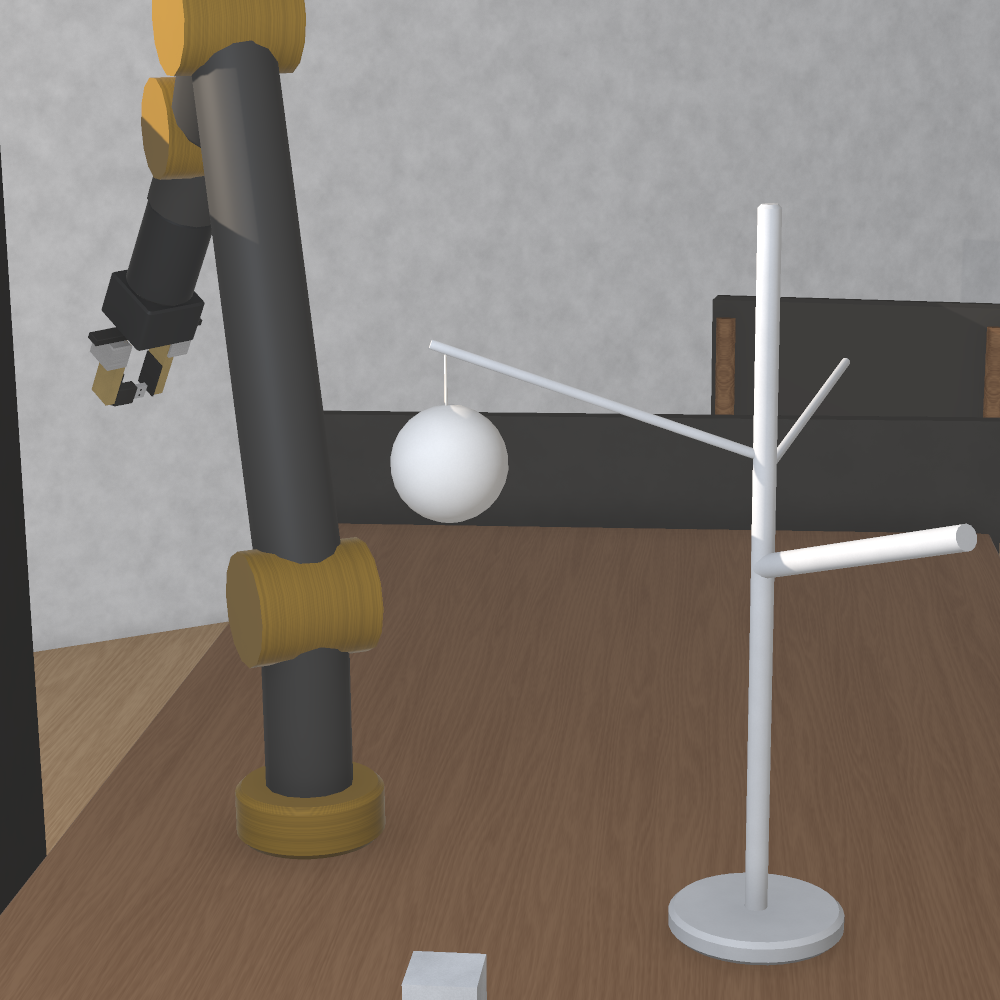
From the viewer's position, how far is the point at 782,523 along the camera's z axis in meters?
2.13

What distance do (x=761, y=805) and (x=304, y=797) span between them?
1.007 feet

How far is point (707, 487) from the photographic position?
6.975 ft

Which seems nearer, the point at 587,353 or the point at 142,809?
the point at 142,809

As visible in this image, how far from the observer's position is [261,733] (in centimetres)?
156.1

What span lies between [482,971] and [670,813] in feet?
1.08

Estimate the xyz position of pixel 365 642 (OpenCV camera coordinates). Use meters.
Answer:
(-0.085, 0.090, 1.334)

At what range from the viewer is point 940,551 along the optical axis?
1.04 meters

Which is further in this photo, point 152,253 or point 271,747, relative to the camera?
point 152,253

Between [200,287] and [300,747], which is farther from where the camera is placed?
[200,287]

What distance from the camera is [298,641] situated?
4.288ft

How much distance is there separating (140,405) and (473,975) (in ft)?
10.63

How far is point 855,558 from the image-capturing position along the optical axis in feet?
3.60

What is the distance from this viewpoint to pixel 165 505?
4291 millimetres

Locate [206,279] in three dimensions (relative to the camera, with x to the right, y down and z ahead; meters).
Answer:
(-0.591, -0.444, 4.234)

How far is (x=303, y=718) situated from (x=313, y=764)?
3.2 centimetres

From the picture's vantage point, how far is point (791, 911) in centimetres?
121.8
